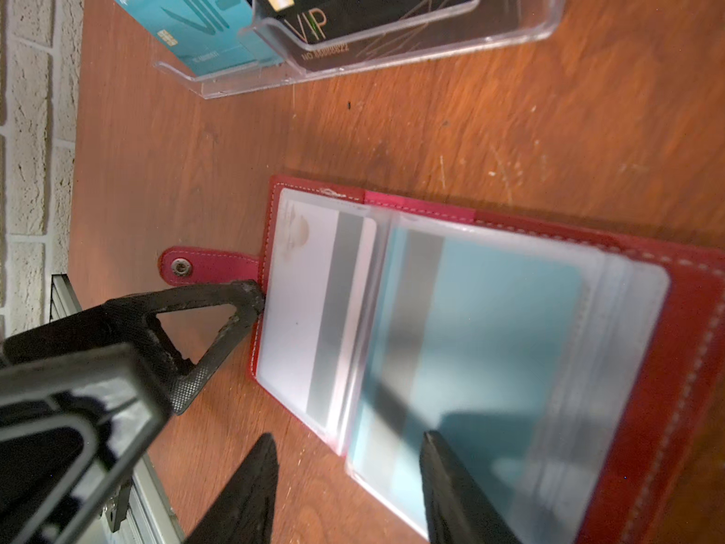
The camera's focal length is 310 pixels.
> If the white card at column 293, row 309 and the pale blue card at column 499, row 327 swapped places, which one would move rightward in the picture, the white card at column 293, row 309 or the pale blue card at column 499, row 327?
the white card
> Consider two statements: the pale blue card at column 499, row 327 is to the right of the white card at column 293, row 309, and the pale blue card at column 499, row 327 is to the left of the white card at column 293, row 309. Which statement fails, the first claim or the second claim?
the second claim
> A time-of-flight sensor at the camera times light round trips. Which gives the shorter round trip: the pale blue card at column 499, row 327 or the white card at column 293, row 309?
the pale blue card
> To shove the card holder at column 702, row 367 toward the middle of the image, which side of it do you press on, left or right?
right
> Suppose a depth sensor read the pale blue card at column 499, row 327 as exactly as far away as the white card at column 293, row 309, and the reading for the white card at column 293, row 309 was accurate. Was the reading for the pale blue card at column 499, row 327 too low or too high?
too high
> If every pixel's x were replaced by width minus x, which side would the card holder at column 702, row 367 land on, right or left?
left
